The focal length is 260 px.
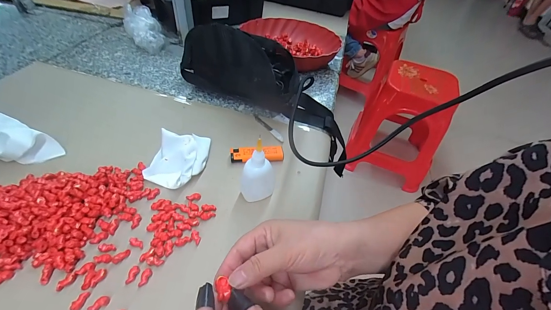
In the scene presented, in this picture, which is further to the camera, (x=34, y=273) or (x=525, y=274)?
(x=34, y=273)

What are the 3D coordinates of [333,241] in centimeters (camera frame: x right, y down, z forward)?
(5.5, 8.1, 24.7)

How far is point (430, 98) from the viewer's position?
108.4 cm

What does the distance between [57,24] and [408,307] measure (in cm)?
94.5

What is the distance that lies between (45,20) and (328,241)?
35.73 inches

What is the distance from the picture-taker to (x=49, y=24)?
2.233 ft

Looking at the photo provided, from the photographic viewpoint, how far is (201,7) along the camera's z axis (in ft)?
2.252

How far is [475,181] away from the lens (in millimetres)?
240

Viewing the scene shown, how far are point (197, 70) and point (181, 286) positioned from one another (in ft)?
1.271

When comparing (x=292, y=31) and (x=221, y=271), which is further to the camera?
(x=292, y=31)

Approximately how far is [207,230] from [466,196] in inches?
10.90

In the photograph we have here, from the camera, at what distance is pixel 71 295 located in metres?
0.263

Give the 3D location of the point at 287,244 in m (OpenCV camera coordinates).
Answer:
(0.011, 0.081, 0.240)

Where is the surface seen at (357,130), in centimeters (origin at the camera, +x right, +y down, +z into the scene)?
(44.0, -13.4, 141.7)

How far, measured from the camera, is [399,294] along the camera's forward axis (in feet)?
0.754

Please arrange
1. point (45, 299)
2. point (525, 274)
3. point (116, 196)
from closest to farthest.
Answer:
point (525, 274) < point (45, 299) < point (116, 196)

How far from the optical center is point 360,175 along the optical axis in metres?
1.401

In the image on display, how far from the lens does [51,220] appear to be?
0.296m

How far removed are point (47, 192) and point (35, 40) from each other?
1.707 feet

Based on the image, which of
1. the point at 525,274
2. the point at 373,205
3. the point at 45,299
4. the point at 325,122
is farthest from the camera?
the point at 373,205

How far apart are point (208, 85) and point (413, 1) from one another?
145.5 centimetres

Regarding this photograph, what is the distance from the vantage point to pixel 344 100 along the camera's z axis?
1839 mm
